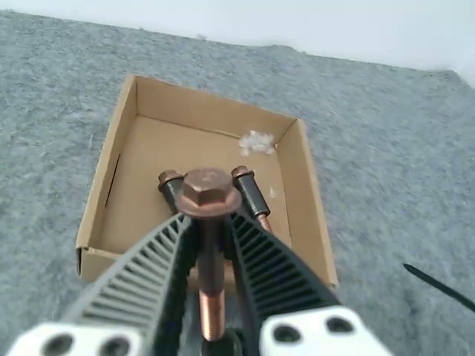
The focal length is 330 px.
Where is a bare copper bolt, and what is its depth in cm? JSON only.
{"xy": [243, 176], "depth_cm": 26.9}
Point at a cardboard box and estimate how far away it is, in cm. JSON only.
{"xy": [167, 126], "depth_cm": 29.6}
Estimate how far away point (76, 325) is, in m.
0.073
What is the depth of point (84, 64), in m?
0.313
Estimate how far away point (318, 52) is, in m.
0.497
